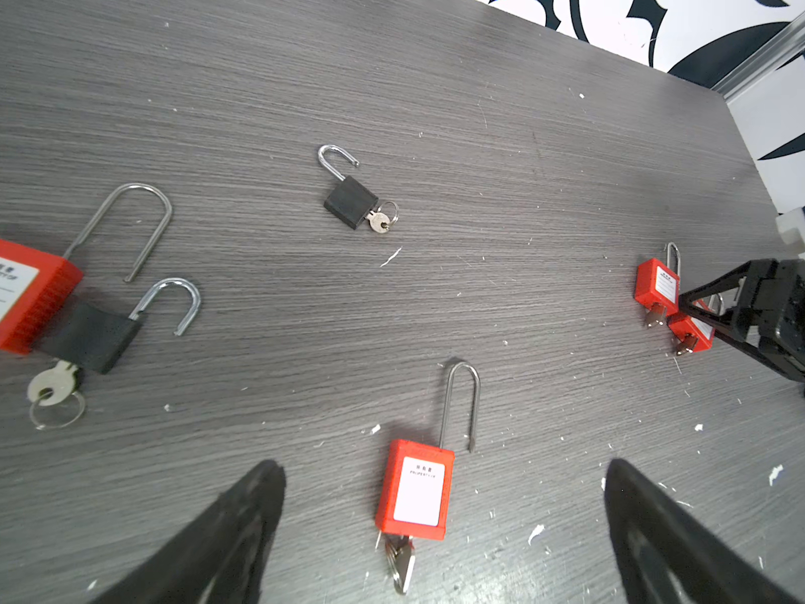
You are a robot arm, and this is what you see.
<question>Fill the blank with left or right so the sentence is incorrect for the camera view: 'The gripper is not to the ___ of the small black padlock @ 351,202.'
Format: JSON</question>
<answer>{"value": "right"}</answer>
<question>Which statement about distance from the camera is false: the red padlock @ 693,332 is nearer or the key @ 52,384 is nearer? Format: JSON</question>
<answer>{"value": "the red padlock is nearer"}</answer>
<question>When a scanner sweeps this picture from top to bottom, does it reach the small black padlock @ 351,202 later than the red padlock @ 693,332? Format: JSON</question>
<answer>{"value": "no"}</answer>
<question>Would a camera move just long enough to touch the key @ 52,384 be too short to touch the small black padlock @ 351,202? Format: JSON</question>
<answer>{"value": "yes"}</answer>
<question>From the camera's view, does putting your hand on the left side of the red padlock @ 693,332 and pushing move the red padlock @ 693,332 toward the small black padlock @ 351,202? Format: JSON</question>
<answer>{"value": "no"}</answer>
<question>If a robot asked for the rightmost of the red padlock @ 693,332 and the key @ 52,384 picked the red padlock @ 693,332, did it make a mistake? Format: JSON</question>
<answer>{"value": "no"}</answer>
